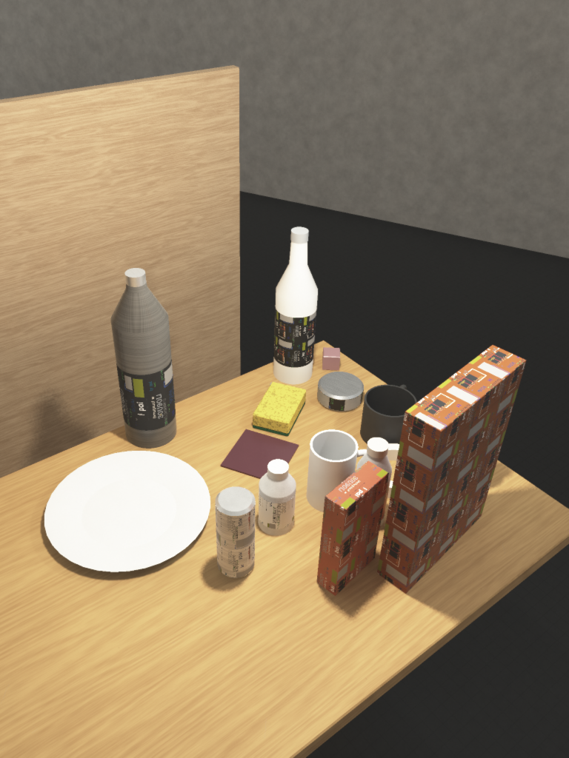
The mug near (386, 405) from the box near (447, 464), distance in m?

0.40

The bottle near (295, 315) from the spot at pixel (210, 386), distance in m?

0.59

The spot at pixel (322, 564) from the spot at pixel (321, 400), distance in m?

0.40

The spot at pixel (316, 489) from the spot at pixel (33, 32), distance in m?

4.30

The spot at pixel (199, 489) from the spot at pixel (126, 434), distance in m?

0.19

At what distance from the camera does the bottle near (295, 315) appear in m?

1.27

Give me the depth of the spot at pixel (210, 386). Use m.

1.81

